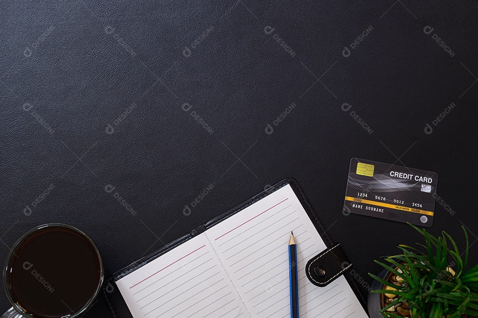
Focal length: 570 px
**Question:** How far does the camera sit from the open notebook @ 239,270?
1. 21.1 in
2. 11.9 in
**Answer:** 1.

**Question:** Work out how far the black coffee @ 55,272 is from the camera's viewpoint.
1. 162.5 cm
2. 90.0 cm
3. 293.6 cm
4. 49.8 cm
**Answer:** 4.

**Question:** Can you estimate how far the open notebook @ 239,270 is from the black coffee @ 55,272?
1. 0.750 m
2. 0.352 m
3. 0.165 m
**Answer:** 3.

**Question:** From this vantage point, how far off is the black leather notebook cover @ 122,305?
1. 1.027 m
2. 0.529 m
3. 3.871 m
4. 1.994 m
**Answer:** 2.

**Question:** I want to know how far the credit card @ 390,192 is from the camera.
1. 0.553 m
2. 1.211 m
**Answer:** 1.

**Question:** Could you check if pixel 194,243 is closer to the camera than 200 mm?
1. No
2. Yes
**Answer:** 1.

